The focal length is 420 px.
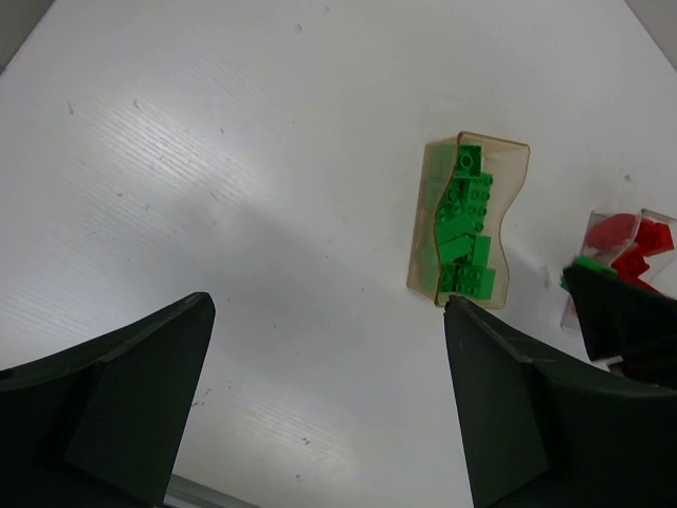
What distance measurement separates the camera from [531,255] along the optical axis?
48.7cm

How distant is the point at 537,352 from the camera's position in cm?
8.9

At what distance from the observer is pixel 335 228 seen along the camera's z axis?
0.41m

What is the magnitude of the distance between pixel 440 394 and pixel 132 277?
1.140 feet

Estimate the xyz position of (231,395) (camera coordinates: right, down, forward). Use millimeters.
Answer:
(-104, 133, 401)

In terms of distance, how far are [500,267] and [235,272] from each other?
296 millimetres

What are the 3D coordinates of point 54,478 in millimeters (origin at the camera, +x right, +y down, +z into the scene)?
(-51, 40, 74)

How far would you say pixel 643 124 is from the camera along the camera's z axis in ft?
1.68

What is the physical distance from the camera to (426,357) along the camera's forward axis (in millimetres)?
463

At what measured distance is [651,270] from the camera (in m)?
0.55

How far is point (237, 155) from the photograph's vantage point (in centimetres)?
37.0

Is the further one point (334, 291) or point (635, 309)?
point (334, 291)

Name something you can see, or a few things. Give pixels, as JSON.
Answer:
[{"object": "clear box", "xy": [661, 219]}]

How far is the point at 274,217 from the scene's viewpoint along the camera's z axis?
388 mm

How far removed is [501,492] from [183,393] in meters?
0.09

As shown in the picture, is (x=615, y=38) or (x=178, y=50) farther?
(x=615, y=38)

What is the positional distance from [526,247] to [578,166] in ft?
0.38

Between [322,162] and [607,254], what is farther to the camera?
[607,254]
